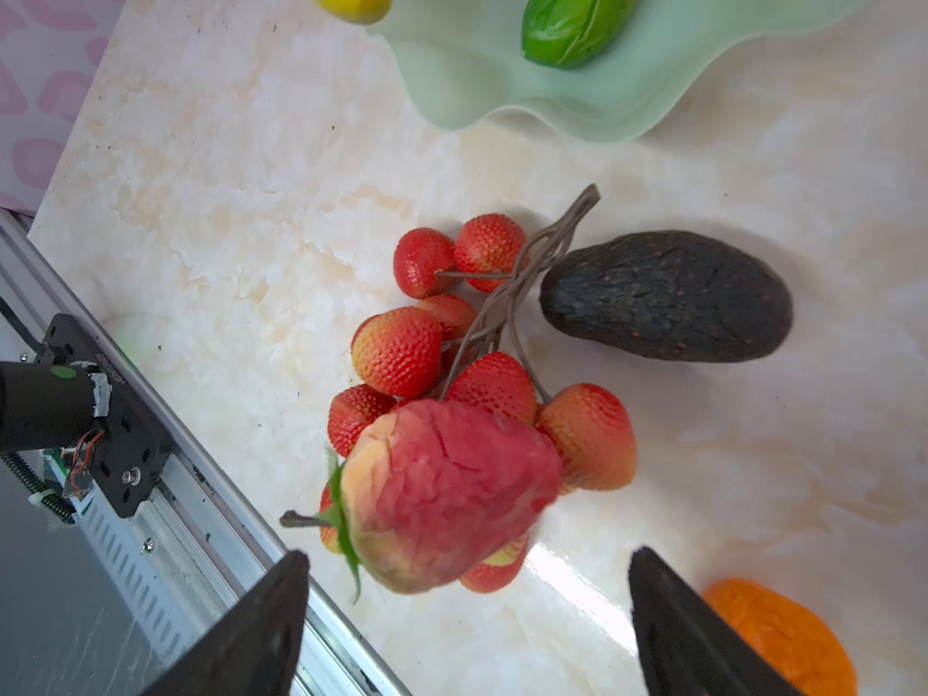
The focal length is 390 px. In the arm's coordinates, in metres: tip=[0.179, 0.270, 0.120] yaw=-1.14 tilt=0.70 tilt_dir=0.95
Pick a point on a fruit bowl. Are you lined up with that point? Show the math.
Fruit bowl: at (470, 76)
Going straight down, the gripper lands at: (480, 550)
Gap right in the image ≈ -0.028 m
Gap up in the image ≈ 0.193 m
Image right, in the arm's axes = (cos(yaw), sin(yaw)) = (cos(-1.14), sin(-1.14)) = (0.418, -0.909)
Image up, in the arm's axes = (-sin(yaw), cos(yaw)) = (0.909, 0.418)
Move = gap right × image right + gap up × image up = -0.028 × (0.418, -0.909) + 0.193 × (0.909, 0.418) = (0.164, 0.106) m
Goal = tip + move = (0.179, 0.270) + (0.164, 0.106) = (0.343, 0.376) m
Distance to move = √(0.164² + 0.106²) = 0.195 m
Lined up (within 0.02 m)? 0.195 ≥ 0.02, so no
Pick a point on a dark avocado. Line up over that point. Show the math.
Dark avocado: at (667, 296)
Going straight down, the gripper lands at: (480, 550)
Gap right in the image ≈ 0.055 m
Gap up in the image ≈ 0.074 m
Image right, in the arm's axes = (cos(yaw), sin(yaw)) = (cos(-1.14), sin(-1.14)) = (0.418, -0.909)
Image up, in the arm's axes = (-sin(yaw), cos(yaw)) = (0.909, 0.418)
Move = gap right × image right + gap up × image up = 0.055 × (0.418, -0.909) + 0.074 × (0.909, 0.418) = (0.090, -0.019) m
Goal = tip + move = (0.179, 0.270) + (0.090, -0.019) = (0.269, 0.251) m
Distance to move = √(0.090² + (-0.019)²) = 0.092 m
Lined up before the move (within 0.02 m)? 0.092 ≥ 0.02, so no
